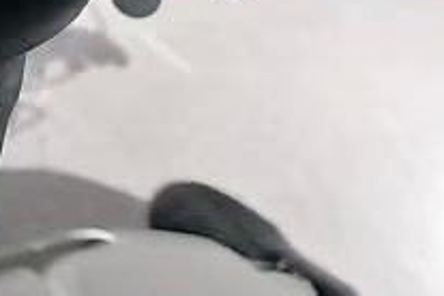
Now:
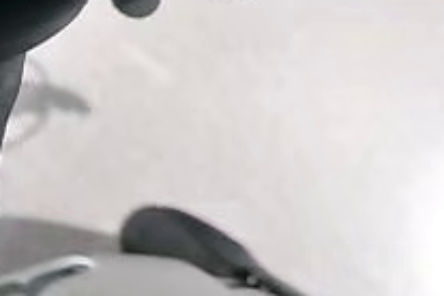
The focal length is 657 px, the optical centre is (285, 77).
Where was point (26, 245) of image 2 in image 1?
[55, 209]
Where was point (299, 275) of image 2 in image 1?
[332, 261]
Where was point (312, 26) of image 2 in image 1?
out of view
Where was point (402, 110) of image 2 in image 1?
out of view
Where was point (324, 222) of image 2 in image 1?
[363, 206]
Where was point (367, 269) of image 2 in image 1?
[405, 258]
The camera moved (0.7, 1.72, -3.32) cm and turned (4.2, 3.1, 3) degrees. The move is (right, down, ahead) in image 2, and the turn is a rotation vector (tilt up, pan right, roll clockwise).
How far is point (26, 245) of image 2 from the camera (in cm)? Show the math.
Match in image 1: (55, 209)
Lens distortion: small
Without the rotation = (55, 209) rotated by (-4.2, -3.1, -3) degrees = (18, 277)
Shift in y = 277 - 245 = 32 px
Pixels from centre = 277 - 77 = 200 px
Depth = (focal length × move down - pixels from centre × move ahead) / shift = (657 × 1.72 - 200 × (-3.32)) / 32 = (1130.04 - (-664)) / 32 = 1794.04 / 32 = 56.1 cm
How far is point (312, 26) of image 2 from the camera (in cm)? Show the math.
Match in image 1: out of view, so can't triangulate
Depth by eye ≈ 58.0 cm
